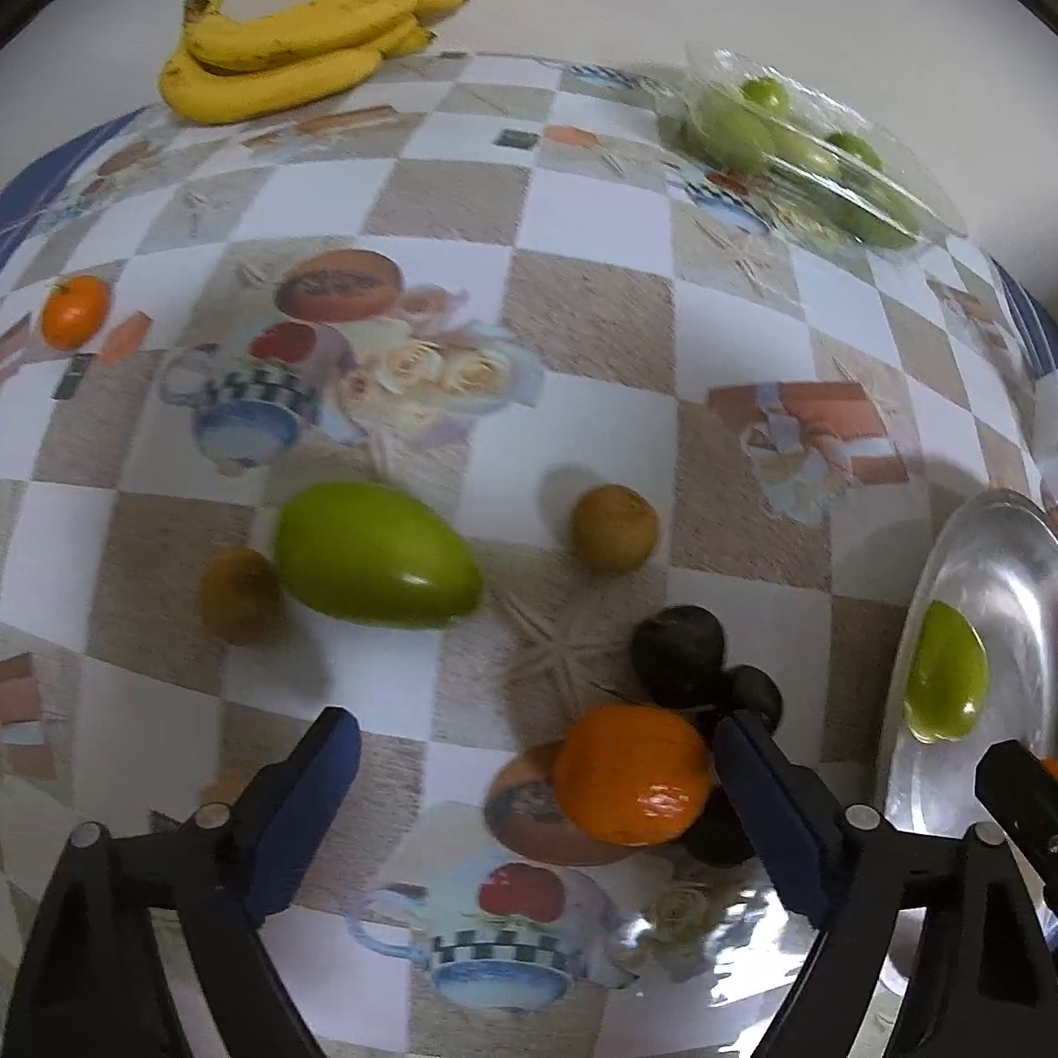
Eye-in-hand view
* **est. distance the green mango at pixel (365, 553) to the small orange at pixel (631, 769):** 81 mm
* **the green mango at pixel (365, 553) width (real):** 34 mm
